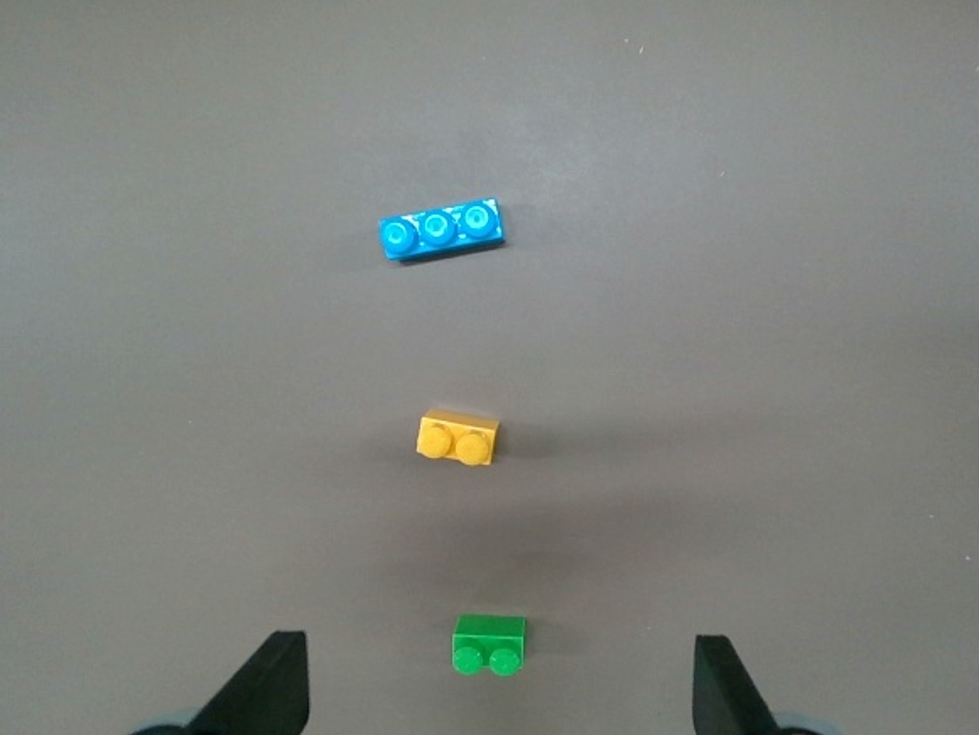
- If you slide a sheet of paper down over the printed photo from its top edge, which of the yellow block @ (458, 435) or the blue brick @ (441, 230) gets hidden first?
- The blue brick
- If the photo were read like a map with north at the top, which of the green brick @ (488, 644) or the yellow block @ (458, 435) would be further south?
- The green brick
